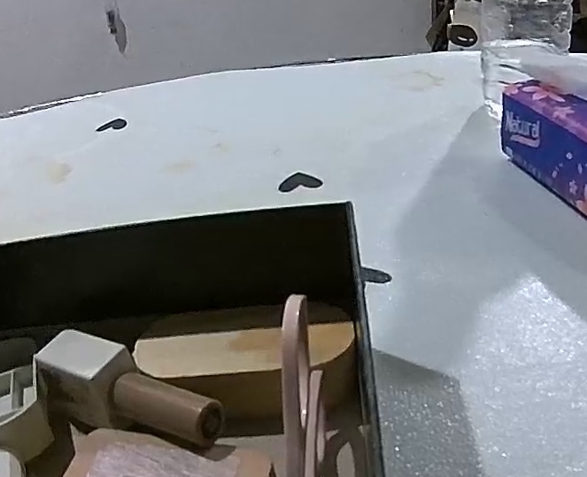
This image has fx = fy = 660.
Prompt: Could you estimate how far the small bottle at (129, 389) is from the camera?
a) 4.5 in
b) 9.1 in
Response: b) 9.1 in

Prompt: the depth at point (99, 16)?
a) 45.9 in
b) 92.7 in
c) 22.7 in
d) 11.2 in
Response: a) 45.9 in

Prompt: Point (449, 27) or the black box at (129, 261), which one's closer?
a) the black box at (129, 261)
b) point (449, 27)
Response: a) the black box at (129, 261)

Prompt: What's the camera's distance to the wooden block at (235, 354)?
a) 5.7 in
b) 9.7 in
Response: b) 9.7 in

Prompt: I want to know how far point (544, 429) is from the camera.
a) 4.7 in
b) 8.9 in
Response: b) 8.9 in

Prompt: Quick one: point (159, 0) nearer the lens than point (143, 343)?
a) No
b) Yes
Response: a) No

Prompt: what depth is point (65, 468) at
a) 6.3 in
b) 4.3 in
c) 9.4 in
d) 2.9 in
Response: c) 9.4 in

